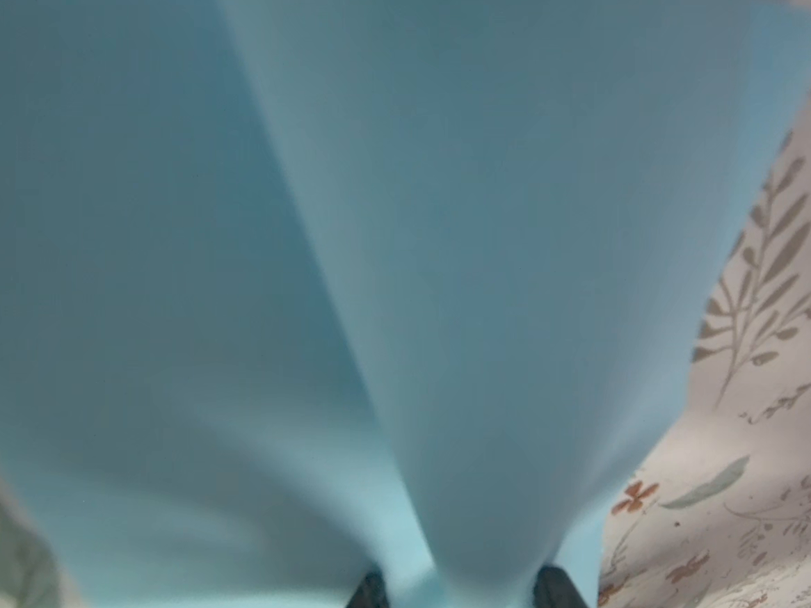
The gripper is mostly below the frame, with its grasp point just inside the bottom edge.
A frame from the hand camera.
left shift needed to align gripper with the paper near (313, 398)?

yes

Point the gripper at the paper near (313, 398): going by the camera picture, up or down?

The answer is up.

Estimate how far from the lens the paper near (313, 398) is.

Close to 6 centimeters.

